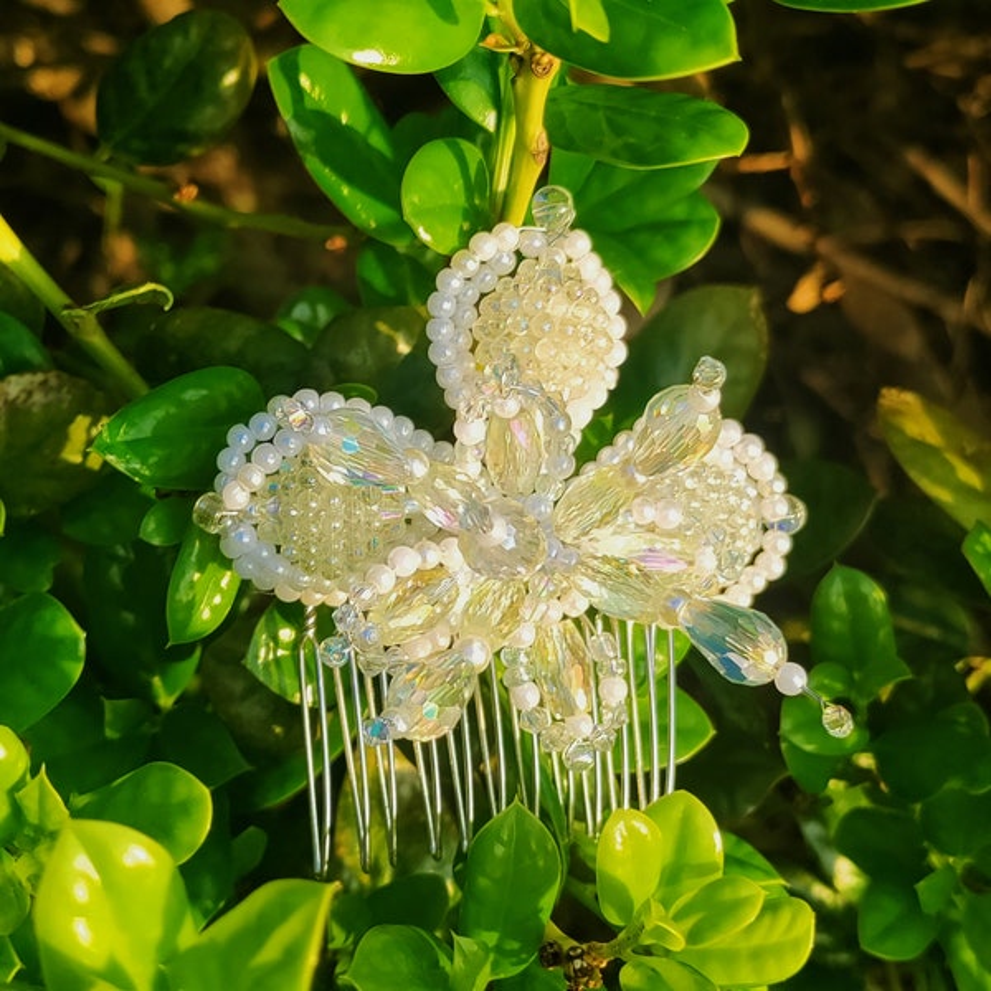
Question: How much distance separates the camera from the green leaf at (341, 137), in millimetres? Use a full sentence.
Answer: In this image, the depth of the green leaf at (341, 137) is roughly 245 millimetres.

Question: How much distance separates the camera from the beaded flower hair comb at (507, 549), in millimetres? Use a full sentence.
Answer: In this image, the depth of the beaded flower hair comb at (507, 549) is roughly 214 millimetres.

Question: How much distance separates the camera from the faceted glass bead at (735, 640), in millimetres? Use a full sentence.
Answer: In this image, the depth of the faceted glass bead at (735, 640) is roughly 219 millimetres.

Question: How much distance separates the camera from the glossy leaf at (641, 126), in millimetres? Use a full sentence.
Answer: In this image, the depth of the glossy leaf at (641, 126) is roughly 226 millimetres.

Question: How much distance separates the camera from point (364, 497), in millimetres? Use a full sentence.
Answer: In this image, the depth of point (364, 497) is roughly 230 millimetres.

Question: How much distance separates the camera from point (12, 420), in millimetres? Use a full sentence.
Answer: In this image, the depth of point (12, 420) is roughly 236 millimetres.

